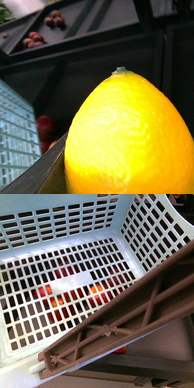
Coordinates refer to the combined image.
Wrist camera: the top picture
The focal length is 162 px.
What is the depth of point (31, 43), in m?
1.220
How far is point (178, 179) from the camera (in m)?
0.060
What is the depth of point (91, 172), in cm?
6.2
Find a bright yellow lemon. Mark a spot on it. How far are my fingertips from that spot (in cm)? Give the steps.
Where the fingertips would meet: pixel (126, 135), depth ≈ 10.0 cm
Bright yellow lemon: pixel (131, 137), depth ≈ 6.1 cm
Ahead = object depth − fingertip depth = 6.1 − 10.0 = -3.9 cm
Right of the fingertips ≈ -0.1 cm
Down from the fingertips ≈ -0.8 cm
Distance = √(ahead² + right² + down²) = √((-3.9)² + (-0.1)² + (-0.8)²) = 4.0 cm
